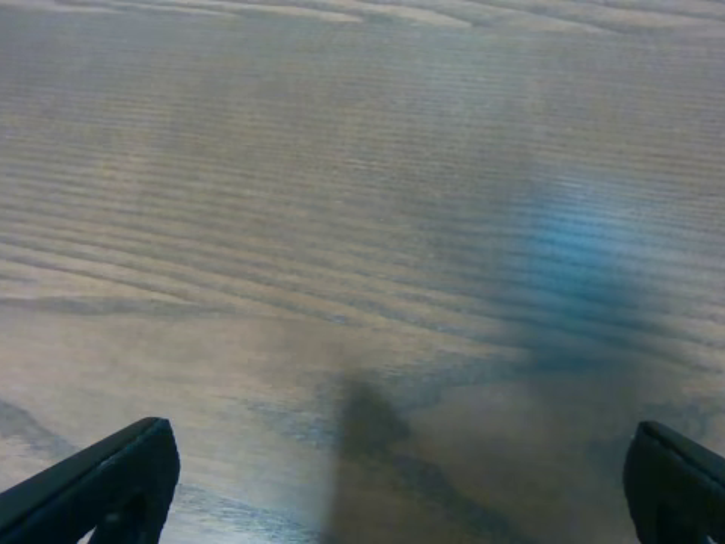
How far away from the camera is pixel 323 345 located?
7.58 inches

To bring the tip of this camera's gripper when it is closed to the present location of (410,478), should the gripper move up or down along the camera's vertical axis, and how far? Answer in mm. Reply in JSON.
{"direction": "down", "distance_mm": 36}

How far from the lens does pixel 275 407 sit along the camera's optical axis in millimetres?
184

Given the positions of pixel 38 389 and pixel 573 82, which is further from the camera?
pixel 573 82

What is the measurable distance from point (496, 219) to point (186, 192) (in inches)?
5.66

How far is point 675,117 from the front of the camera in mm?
219

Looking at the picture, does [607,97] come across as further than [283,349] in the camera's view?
Yes

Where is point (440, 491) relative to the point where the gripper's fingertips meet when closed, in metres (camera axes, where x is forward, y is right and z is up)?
(0.068, 0.020, -0.040)

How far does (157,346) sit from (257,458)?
0.063 metres

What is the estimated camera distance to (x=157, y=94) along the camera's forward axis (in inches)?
10.69

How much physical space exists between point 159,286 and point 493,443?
15.0 centimetres

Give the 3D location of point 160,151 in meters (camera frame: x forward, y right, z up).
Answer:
(0.251, -0.100, 0.060)

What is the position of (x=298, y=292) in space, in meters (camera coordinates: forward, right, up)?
(0.205, -0.026, -0.008)

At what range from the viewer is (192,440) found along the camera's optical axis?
0.600 feet

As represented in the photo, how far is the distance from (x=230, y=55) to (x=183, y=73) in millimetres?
27

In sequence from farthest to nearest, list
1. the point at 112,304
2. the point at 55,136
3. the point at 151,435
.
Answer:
the point at 55,136, the point at 112,304, the point at 151,435

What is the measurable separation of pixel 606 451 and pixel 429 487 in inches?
2.41

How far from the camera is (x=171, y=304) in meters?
0.210

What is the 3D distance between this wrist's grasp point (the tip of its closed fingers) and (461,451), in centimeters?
8.2

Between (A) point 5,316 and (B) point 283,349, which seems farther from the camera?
(A) point 5,316

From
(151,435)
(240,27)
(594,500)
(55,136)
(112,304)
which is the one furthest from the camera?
(240,27)

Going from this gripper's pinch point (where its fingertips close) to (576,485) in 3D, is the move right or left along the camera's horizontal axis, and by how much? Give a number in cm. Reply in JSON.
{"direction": "right", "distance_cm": 6.5}

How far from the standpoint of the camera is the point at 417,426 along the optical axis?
173 mm

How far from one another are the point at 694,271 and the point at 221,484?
0.195 m

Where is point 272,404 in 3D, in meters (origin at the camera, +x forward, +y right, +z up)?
(0.185, -0.033, -0.049)

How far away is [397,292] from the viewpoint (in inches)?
7.80

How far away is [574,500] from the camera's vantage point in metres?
0.155
